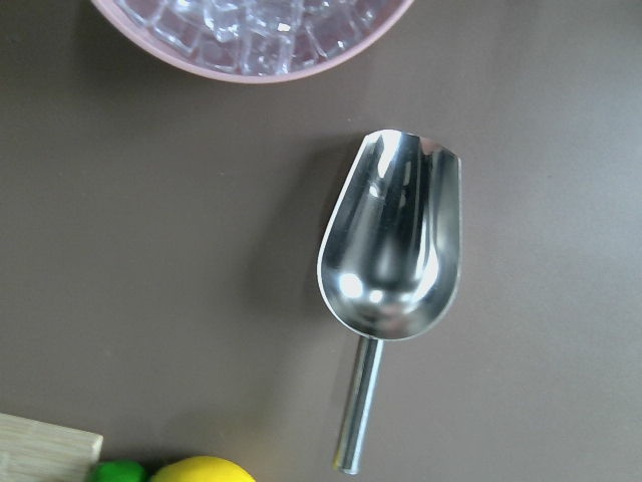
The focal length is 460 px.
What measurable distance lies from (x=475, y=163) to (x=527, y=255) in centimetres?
8.2

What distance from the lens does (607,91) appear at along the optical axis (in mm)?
343

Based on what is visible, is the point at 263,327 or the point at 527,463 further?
the point at 527,463

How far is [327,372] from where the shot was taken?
35.5 centimetres

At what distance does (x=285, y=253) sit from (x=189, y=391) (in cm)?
12.7

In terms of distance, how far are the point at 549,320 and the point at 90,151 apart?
365 mm

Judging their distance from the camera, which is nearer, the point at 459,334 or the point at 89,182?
the point at 89,182

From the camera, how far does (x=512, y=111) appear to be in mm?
340

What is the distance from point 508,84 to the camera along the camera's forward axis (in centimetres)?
33.7

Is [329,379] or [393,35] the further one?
[329,379]

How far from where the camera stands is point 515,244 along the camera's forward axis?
353 millimetres

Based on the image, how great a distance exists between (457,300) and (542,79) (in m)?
0.17

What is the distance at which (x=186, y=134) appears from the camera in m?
0.33

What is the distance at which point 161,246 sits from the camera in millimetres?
335

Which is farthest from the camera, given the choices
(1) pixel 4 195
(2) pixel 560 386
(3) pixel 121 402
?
(2) pixel 560 386

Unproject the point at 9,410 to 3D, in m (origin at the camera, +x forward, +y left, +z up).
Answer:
(0.342, 0.232, -0.127)

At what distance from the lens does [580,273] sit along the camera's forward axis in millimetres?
362

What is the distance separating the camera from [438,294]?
1.102 ft

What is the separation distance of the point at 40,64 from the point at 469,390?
393 millimetres

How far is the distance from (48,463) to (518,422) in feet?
1.19

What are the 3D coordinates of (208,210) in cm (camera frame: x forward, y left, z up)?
(33.4, 8.2, 2.1)

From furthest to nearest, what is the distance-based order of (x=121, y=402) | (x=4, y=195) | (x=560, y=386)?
(x=560, y=386)
(x=121, y=402)
(x=4, y=195)

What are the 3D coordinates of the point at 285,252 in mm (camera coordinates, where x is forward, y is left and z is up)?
(342, 27, -10)
